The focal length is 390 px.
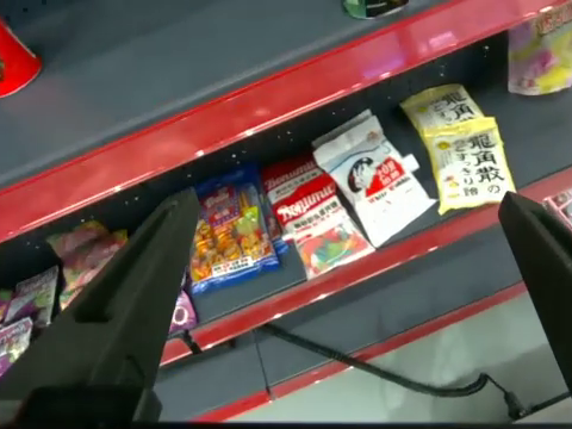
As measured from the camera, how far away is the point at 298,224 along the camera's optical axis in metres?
0.695

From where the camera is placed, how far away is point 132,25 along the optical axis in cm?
44.5

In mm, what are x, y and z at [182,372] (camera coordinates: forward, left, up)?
(1063, 273, -424)

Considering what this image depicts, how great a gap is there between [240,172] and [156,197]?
0.582ft

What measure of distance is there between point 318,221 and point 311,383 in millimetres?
530

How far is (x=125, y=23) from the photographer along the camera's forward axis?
454mm

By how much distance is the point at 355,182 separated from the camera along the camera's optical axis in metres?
0.695

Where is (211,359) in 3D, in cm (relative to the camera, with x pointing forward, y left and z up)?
(106.0, 19.7, -38.9)

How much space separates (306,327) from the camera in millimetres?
1030

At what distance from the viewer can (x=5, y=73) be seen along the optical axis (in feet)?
1.389

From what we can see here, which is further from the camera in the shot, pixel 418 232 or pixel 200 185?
pixel 200 185

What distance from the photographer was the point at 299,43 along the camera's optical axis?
0.333 m

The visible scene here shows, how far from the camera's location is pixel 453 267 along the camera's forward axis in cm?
99.4

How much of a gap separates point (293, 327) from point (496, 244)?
584 mm

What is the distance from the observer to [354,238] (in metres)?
0.671

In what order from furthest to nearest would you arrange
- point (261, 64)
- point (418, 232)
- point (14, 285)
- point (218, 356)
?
1. point (218, 356)
2. point (14, 285)
3. point (418, 232)
4. point (261, 64)

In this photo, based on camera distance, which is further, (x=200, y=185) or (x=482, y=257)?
(x=482, y=257)

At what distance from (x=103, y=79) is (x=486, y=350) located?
102.2 centimetres

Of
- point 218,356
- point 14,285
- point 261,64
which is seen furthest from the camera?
point 218,356

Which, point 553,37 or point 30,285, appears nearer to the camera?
point 553,37

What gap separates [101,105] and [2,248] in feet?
2.081

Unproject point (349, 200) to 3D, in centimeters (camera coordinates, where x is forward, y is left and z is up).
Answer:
(70.5, -11.7, 2.4)

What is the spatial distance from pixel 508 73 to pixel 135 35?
67.0cm
